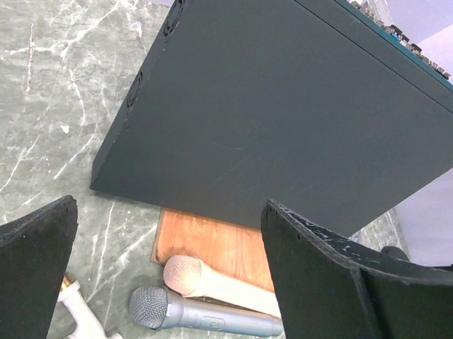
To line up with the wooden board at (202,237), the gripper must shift right.
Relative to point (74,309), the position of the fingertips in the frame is higher.
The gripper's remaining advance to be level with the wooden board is 12.3 centimetres.
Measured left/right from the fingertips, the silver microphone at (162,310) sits 1.6 centimetres to the left.
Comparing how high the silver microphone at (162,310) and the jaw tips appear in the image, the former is lower.
